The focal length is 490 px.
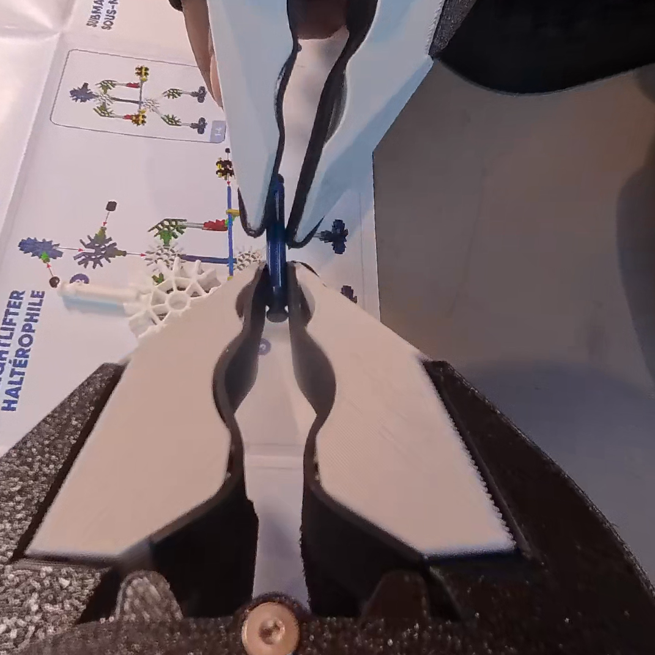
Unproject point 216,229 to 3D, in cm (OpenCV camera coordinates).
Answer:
(-4.6, -4.0, 19.6)

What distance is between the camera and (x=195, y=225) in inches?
7.65

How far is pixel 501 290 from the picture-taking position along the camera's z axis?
0.208 metres

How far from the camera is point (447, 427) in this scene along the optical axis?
8.5cm

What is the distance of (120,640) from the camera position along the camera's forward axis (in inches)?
1.97

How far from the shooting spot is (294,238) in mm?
146

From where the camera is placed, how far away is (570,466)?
0.183 meters

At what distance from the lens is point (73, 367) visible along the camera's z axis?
16.3 centimetres

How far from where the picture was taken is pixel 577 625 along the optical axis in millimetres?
60

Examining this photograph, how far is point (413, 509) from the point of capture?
71 millimetres
